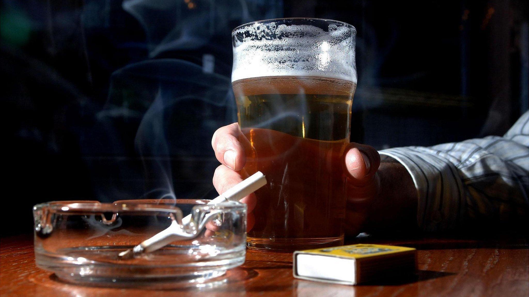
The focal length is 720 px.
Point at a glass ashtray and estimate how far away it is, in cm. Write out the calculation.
Position in the image: (127, 228)
Edge pixels: (35, 240), (244, 239)
Apparent size = √((244 − 35)² + (240 − 239)²) = 209 px
Actual size ≈ 10.9 cm
Depth = focal length × actual size / apparent size = 720 × 10.9 / 209 = 37.6 cm
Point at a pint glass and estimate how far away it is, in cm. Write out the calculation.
Position in the image: (295, 126)
Edge pixels: (292, 18), (298, 248)
Apparent size = √((298 − 292)² + (248 − 18)²) = 230 px
Actual size ≈ 14.4 cm
Depth = focal length × actual size / apparent size = 720 × 14.4 / 230 = 45.1 cm
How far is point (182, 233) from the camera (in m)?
0.373
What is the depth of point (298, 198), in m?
0.449
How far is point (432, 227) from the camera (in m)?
0.599
